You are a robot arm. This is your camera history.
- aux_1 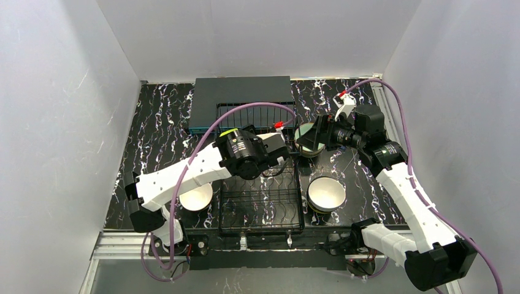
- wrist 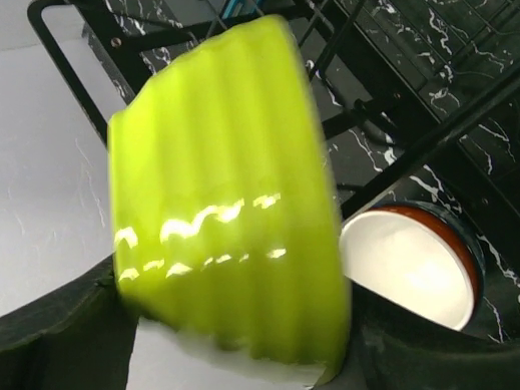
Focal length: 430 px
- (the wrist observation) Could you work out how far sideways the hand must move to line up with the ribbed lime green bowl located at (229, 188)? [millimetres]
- I'd say 3 mm to the right.
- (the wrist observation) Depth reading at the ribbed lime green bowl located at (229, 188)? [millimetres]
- I'd say 92 mm.
